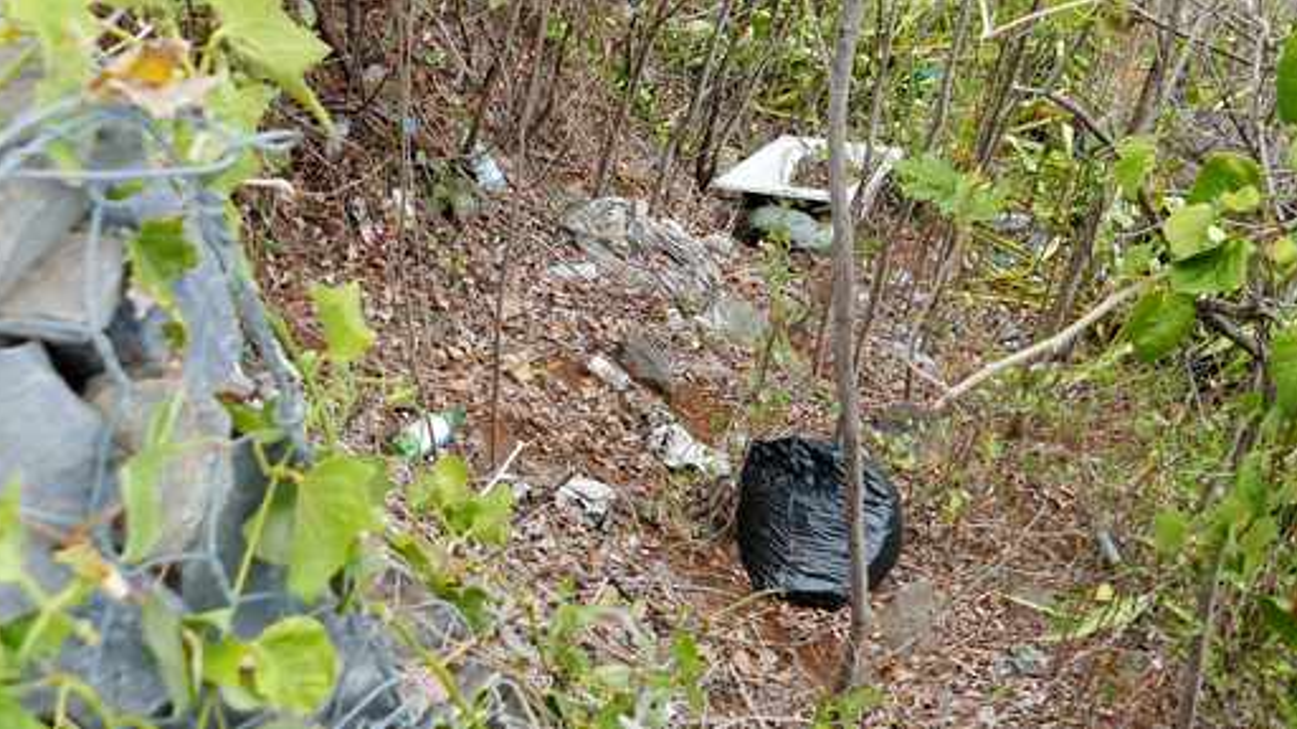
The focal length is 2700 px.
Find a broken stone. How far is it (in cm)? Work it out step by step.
Pixel: (183, 456)
Endpoints: (135, 380), (203, 525)
Apparent size = √((203 - 135)² + (525 - 380)²) = 160 px
Real size ≈ 16.4 cm
Distance = focal length · real size / apparent size = 2700 · 16.4 / 160 = 276.7 cm
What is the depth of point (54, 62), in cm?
264.4
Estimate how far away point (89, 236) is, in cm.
270.7
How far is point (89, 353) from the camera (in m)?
2.749
